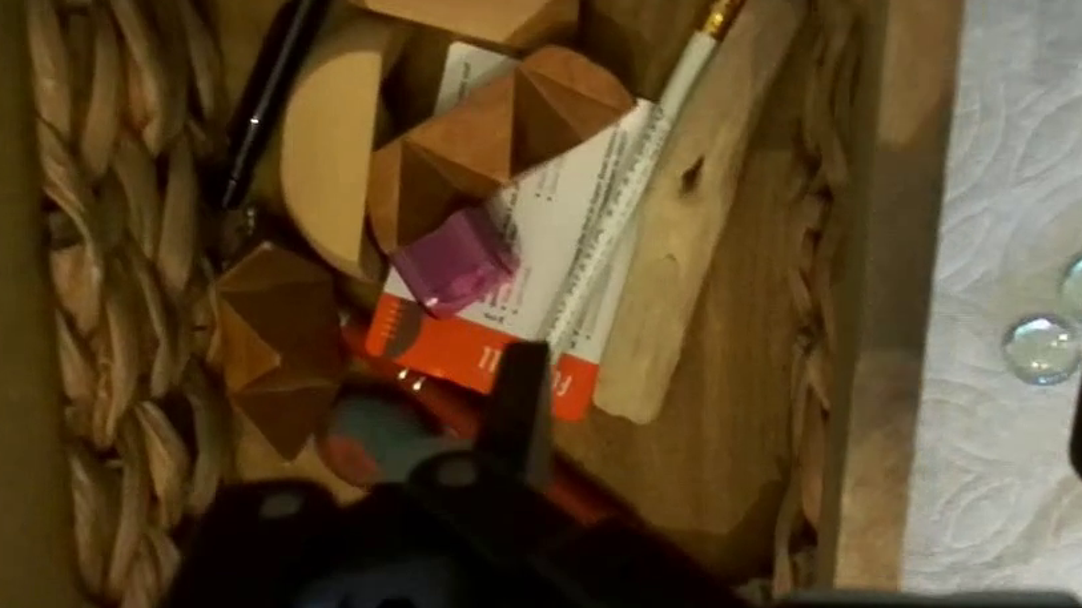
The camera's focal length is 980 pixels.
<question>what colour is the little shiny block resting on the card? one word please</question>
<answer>purple</answer>
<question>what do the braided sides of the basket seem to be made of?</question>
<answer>they look like they're made of woven dried plant fibre.</answer>
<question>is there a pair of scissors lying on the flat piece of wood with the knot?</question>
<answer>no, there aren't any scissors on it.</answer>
